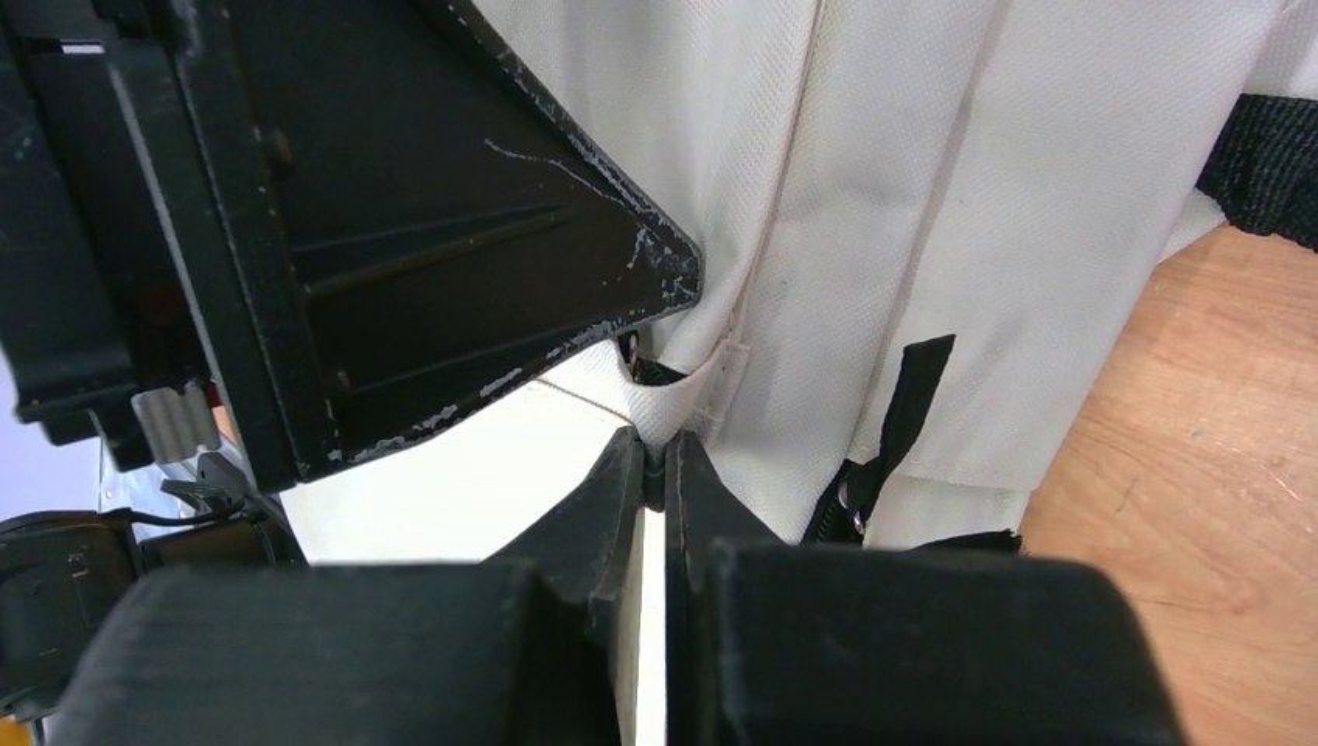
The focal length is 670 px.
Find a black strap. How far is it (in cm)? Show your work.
Pixel: (1261, 170)
Edges: (1257, 95), (1257, 233)
Span in the image = 233 − 95 = 138 px
Real span ≈ 2.9 cm
Depth = focal length × real span / span in the image = 670 × 2.9 / 138 = 14.1 cm
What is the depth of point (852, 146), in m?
0.13
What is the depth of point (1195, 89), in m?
0.12
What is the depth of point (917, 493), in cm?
15.9
